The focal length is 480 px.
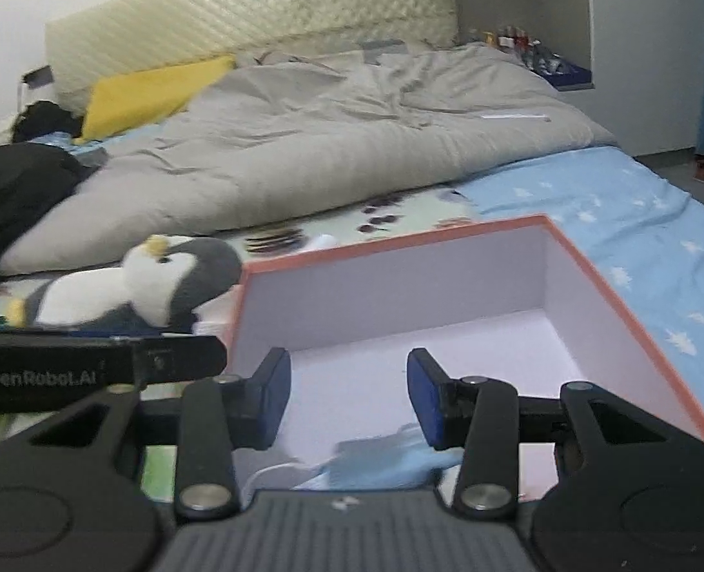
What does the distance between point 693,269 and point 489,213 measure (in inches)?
12.48

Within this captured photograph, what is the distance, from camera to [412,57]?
4.220 feet

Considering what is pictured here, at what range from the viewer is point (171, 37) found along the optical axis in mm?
1722

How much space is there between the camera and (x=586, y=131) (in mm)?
878

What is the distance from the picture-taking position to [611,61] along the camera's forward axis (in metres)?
1.576

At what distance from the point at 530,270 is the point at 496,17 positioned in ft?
6.068

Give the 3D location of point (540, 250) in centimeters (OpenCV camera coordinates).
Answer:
(19.3, -3.4, 46.4)

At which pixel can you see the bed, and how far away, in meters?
[663,233], 0.576 meters

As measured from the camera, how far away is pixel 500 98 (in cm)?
105.2

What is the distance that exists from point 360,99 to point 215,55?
112.2 cm

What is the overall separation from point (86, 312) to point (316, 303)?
258mm

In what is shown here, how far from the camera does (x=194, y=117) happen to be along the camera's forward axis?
114.5 cm

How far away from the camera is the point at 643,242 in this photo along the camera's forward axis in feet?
1.859

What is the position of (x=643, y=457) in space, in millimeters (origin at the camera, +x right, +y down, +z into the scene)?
(44, 27, 60)

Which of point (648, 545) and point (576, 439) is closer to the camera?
point (648, 545)

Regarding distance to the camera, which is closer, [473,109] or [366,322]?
[366,322]

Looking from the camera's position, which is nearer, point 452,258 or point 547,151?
point 452,258

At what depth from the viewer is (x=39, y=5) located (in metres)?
1.575
